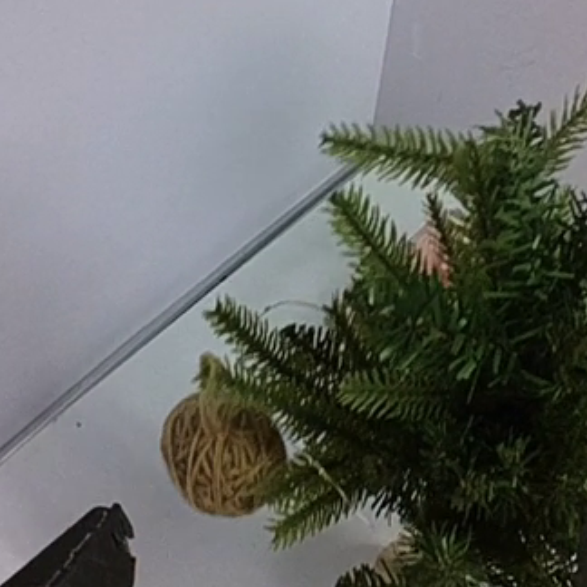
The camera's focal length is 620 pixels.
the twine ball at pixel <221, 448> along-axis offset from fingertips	10 cm
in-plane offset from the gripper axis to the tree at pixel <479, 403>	4 cm to the right and 6 cm down
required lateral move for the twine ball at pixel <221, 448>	left
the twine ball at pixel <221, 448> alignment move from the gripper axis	5 cm to the left and 8 cm down
